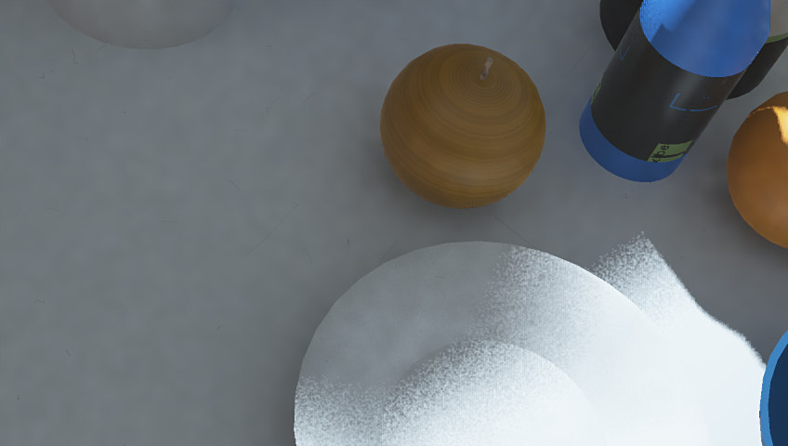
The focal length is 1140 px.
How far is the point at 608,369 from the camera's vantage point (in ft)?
1.404

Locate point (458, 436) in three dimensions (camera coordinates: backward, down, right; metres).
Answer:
(-0.407, 0.076, 0.023)

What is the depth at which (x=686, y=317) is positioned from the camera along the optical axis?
1.512 feet

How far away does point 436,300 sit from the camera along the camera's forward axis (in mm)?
426

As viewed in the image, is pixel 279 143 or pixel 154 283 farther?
pixel 279 143

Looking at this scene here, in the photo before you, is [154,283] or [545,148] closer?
[154,283]

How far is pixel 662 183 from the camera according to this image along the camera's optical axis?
0.497m

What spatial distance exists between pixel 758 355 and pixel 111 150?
0.889 feet

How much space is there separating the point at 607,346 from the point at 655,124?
0.096m

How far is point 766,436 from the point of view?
1.301ft

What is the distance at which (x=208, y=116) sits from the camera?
18.37 inches

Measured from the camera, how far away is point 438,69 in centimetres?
42.9

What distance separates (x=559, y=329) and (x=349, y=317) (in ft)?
0.274

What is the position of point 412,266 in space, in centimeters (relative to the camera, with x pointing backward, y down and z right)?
(-42.3, 1.6, 0.7)

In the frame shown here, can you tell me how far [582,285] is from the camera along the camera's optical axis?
17.11 inches

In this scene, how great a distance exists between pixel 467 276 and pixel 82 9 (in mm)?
192

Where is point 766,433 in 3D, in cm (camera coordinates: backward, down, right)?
(-39.7, 7.3, 13.0)

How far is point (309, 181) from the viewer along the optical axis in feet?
1.507

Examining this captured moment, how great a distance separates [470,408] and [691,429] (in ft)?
0.262

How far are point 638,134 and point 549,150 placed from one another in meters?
0.042
